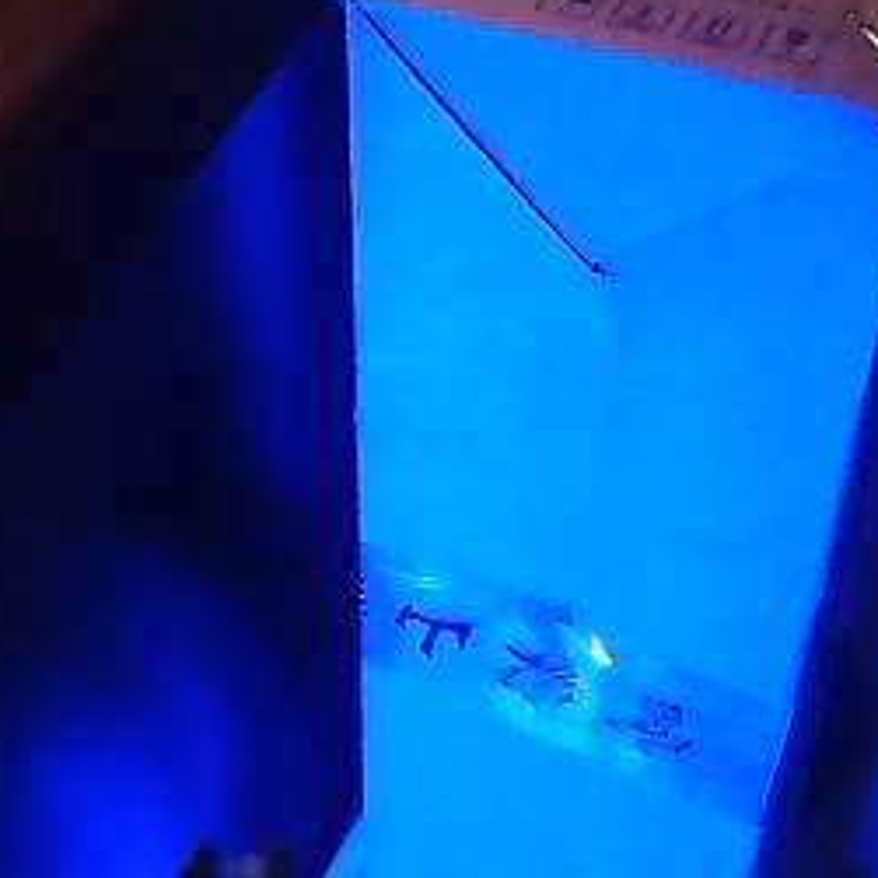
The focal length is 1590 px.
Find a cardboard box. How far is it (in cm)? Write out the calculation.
Position in the image: (683, 334)
Edges: (359, 356), (847, 479)
Apparent span = sqrt((847 - 359)^2 + (479 - 356)^2) = 503 px
Physical span ≈ 11.2 cm
Distance from the camera = focal length * physical span / apparent span = 1590 * 11.2 / 503 = 35.4 cm
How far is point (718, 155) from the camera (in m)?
0.299
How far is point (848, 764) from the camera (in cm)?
112.4
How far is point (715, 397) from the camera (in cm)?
33.2
